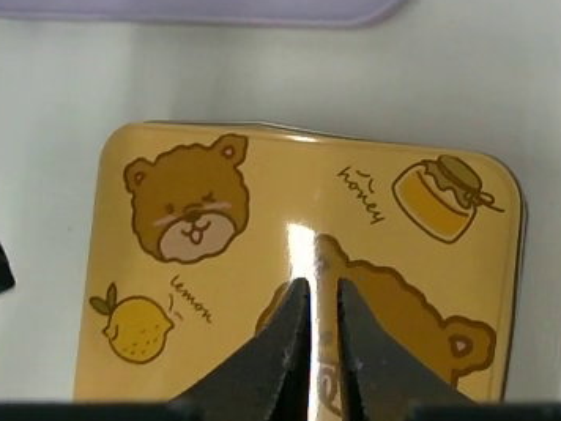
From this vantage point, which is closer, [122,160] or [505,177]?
[505,177]

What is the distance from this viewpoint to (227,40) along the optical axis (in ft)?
1.09

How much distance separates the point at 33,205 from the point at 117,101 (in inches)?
3.29

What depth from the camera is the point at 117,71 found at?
363 millimetres

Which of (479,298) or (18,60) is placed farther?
(18,60)

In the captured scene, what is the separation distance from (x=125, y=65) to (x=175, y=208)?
5.37 inches

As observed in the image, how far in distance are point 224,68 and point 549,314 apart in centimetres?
20.4

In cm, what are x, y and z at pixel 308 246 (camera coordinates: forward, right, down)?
(23.7, 1.1, 1.4)

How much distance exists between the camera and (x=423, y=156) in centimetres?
22.1

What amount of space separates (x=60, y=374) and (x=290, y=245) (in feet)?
0.65

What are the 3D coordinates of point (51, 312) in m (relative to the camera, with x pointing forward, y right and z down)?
(0.371, -0.133, 0.060)

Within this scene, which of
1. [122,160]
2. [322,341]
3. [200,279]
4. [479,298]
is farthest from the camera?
[122,160]

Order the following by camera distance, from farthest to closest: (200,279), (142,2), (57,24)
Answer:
1. (57,24)
2. (142,2)
3. (200,279)

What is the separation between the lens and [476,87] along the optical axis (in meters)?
0.28

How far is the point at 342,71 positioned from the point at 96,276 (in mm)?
150

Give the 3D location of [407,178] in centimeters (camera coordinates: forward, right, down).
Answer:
(22.3, 4.7, -1.2)

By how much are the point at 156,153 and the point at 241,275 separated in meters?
0.07

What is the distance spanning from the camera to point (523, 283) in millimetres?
261

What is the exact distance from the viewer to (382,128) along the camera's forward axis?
0.961ft

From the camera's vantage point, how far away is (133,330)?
0.27m

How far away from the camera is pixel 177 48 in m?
0.35

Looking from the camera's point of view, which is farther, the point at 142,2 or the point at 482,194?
the point at 142,2

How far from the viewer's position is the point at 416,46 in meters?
0.29
